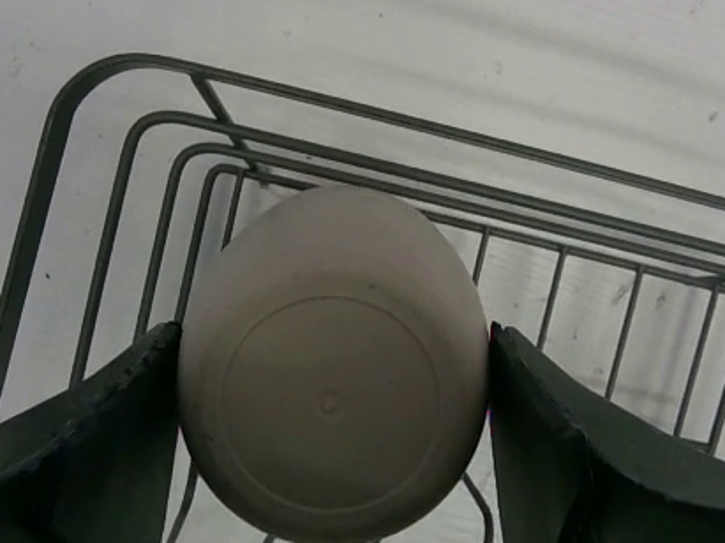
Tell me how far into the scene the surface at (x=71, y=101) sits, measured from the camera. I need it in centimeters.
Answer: 15.5
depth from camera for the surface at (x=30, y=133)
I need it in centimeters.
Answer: 26.0
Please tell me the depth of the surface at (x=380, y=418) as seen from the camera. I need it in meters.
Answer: 0.119
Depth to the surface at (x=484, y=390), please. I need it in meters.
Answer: 0.124
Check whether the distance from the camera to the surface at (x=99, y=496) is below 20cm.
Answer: yes
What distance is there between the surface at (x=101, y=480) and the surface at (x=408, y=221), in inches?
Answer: 2.8
